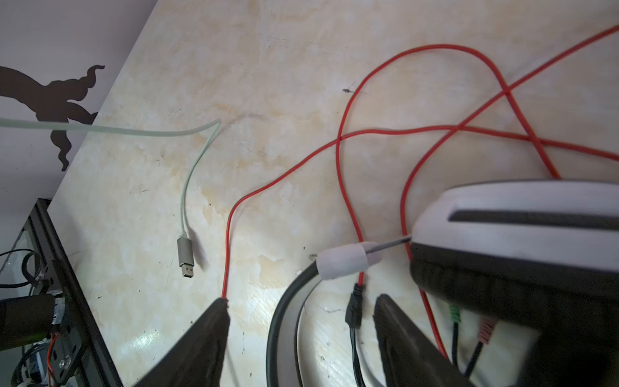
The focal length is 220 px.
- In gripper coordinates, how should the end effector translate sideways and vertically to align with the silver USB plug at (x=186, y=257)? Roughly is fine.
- Left by 133 millimetres and down by 103 millimetres.
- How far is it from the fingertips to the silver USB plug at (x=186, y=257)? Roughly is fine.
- 215 millimetres.
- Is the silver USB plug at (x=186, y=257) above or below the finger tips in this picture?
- Above.
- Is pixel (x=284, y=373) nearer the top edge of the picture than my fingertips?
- No.
